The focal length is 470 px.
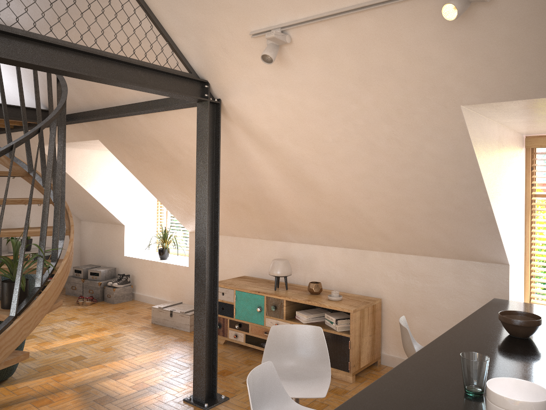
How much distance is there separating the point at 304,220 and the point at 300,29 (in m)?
2.27

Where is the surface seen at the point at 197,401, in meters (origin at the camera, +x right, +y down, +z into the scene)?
(-0.59, 1.68, 3.68)

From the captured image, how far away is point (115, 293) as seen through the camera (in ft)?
22.1

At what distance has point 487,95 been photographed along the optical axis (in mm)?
2694

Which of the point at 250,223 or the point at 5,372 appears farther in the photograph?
the point at 250,223

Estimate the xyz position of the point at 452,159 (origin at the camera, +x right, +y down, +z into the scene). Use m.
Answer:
(1.22, -0.17, 3.20)

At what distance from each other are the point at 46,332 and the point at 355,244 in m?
3.63

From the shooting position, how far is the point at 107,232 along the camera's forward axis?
747cm

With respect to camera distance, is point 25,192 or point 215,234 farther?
point 25,192

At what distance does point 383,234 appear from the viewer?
4.31 meters

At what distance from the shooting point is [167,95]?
135 inches

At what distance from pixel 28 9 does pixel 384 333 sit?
4268 millimetres

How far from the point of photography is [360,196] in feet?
13.1

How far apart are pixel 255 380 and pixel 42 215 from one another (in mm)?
1901

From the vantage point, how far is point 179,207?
18.9 ft

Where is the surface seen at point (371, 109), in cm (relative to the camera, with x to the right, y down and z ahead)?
(66, -50, 316)

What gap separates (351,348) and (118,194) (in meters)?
4.43

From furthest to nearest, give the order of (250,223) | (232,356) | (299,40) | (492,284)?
(250,223)
(232,356)
(492,284)
(299,40)

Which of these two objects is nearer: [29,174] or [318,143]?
[318,143]

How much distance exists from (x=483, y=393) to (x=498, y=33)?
1.69 m

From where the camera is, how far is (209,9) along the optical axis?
3.06 metres

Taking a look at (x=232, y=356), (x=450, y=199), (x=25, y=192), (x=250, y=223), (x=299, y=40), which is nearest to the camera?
(x=299, y=40)

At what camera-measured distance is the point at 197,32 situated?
3271 millimetres
